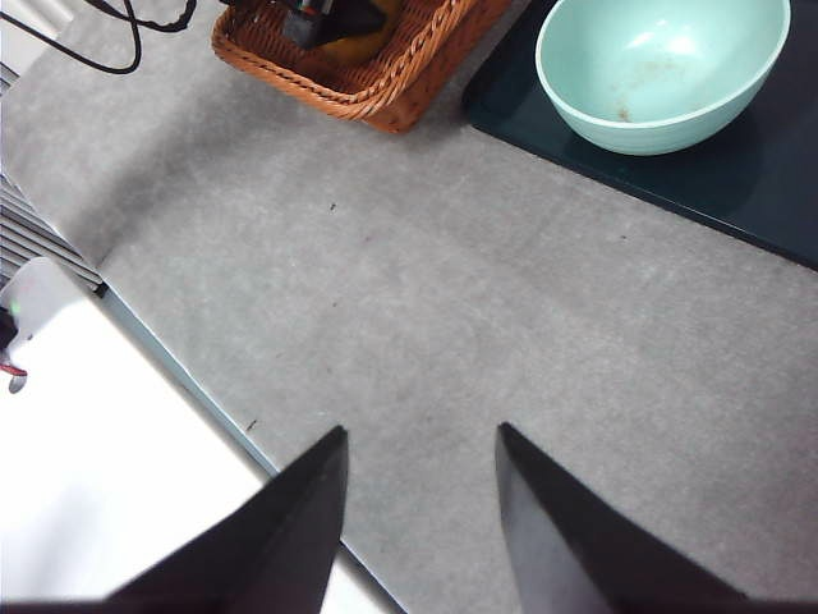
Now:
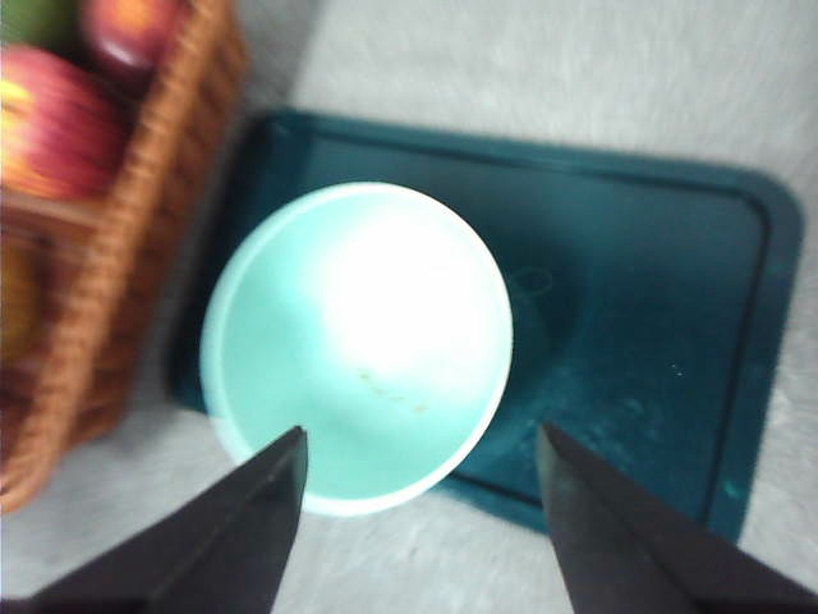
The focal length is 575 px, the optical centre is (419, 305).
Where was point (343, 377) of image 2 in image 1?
[605, 113]
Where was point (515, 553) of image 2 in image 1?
[710, 248]
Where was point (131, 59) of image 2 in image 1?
out of view
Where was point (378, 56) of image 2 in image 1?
out of view
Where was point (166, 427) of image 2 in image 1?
[447, 137]
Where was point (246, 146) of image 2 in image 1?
out of view
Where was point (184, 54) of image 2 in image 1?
out of view
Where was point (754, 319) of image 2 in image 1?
out of view
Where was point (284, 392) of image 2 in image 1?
[570, 93]
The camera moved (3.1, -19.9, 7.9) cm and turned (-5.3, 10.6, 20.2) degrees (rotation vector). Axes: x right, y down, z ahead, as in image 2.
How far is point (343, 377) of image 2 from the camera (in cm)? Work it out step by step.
Match in image 1: (605, 113)
Lens distortion: small
Without the rotation = (605, 113) rotated by (5.3, -10.6, -20.2) degrees = (414, 25)
Shift in y = 25 - 377 = -352 px
Pixels from centre = 25 - 305 = -280 px
Depth = (focal length * move down - pixels from centre * move ahead) / shift = (575 * (-19.9) - (-280) * 7.9) / (-352) = (-11442.5 - (-2212)) / (-352) = -9230.5 / (-352) = 26.2 cm
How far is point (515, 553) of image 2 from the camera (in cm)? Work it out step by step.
Match in image 1: (710, 248)
Lens distortion: small
Without the rotation = (710, 248) rotated by (5.3, -10.6, -20.2) degrees = (549, 125)
Shift in y = 125 - 553 = -428 px
Pixels from centre = 125 - 305 = -180 px
Depth = (focal length * move down - pixels from centre * move ahead) / shift = (575 * (-19.9) - (-180) * 7.9) / (-428) = (-11442.5 - (-1422)) / (-428) = -10020.5 / (-428) = 23.4 cm
